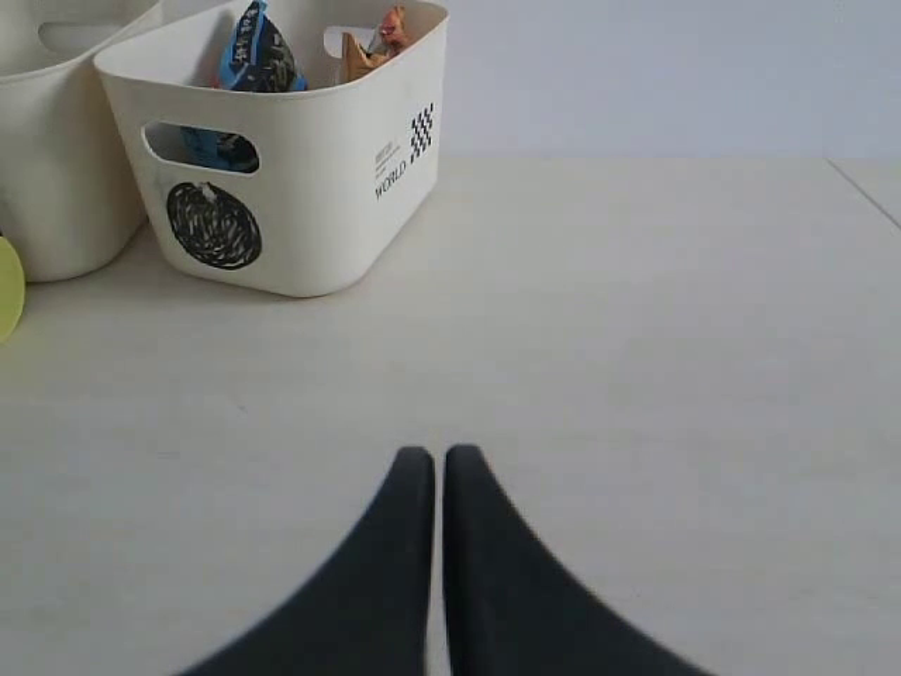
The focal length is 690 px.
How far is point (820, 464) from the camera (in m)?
0.353
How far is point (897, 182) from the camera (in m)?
0.621
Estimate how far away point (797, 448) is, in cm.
36.2
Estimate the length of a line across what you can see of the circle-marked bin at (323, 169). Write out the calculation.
True size ~ 23.3 cm
Edge pixels: (125, 148), (438, 148)
Apparent size = 438 - 125 = 313 px
